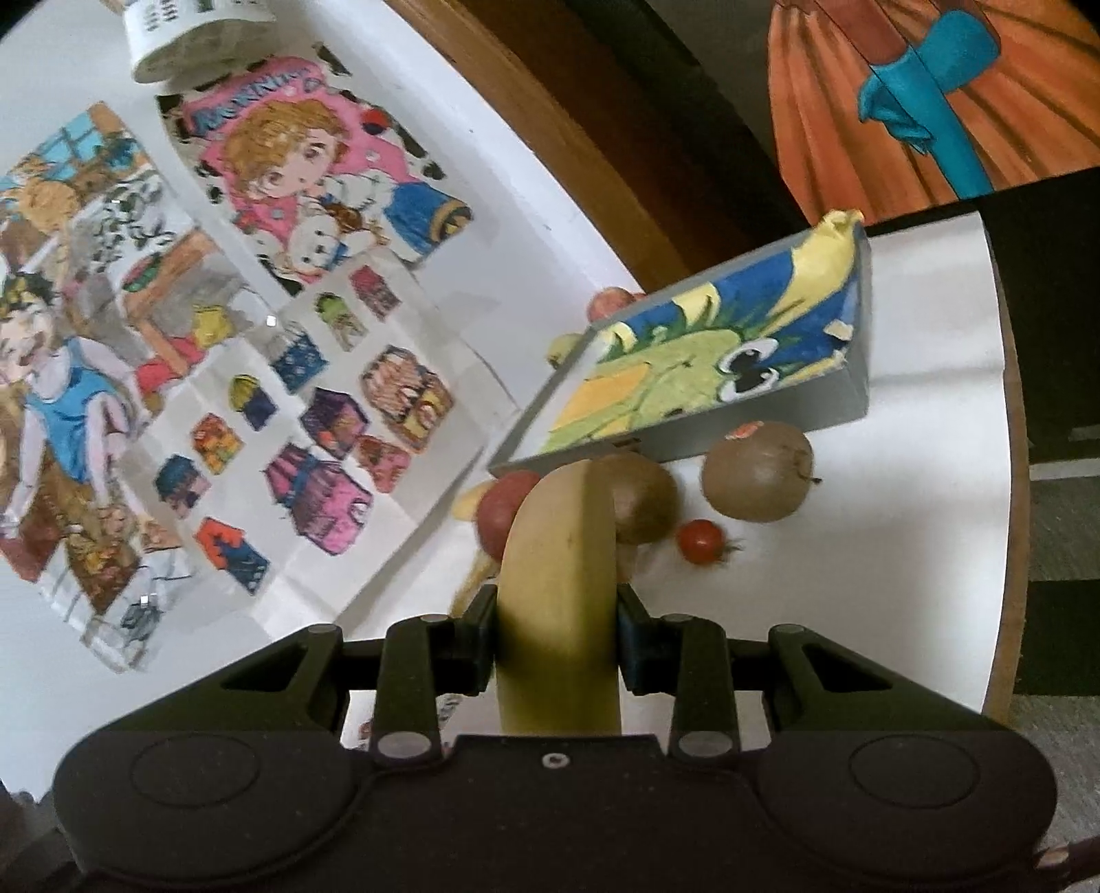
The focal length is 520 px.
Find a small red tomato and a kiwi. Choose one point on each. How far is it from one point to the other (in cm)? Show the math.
Small red tomato: pixel (700, 540), depth ≈ 25.9 cm
Kiwi: pixel (757, 475), depth ≈ 24.3 cm
Gap across the image ≈ 4.2 cm
Depth gap = 25.9 - 24.3 = 1.6 cm
Total distance = sqrt(gap across the image^2 + depth gap^2) = sqrt(4.2^2 + 1.6^2) = 4.5 cm
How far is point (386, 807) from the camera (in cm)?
4.5
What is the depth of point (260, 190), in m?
0.422
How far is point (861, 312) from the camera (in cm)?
26.0
